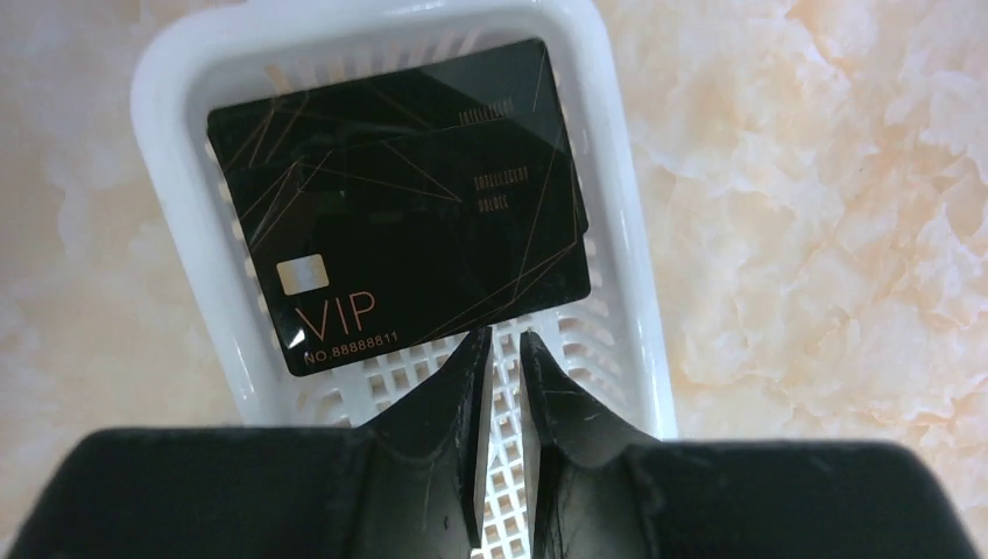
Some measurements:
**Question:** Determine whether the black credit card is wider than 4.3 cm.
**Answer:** yes

